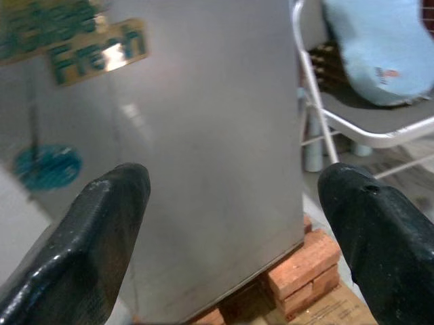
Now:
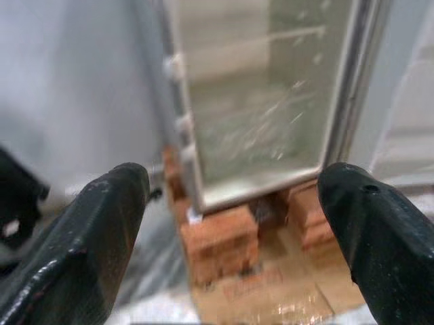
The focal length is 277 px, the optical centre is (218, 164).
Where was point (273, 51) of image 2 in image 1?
hidden
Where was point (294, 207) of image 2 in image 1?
[266, 278]
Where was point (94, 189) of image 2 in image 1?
on the gripper
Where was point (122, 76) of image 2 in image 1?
hidden
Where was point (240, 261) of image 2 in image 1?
out of view
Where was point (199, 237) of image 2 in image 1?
out of view
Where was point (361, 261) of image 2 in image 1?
on the gripper
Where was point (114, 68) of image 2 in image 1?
hidden
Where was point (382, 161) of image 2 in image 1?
hidden
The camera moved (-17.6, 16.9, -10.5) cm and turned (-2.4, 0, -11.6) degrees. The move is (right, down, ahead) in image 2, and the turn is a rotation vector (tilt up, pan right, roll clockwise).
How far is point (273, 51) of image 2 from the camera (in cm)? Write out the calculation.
Same point in image 1: hidden, so can't triangulate
Depth by eye ≈ 90.0 cm
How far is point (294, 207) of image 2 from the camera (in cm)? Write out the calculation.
Same point in image 1: (266, 278)
Lens distortion: small
With the camera's turn undone = (266, 278) rotated by (2.4, 0, 11.6) degrees = (243, 272)
Parallax in y = 272 - 207 = 65 px
Pixels from centre = 272 - 164 = 108 px
Depth = (focal length * move down - pixels from centre * move ahead) / parallax = (277 * 16.9 - 108 * (-10.5)) / 65 = (4681.3 - (-1134)) / 65 = 5815.3 / 65 = 89.5 cm
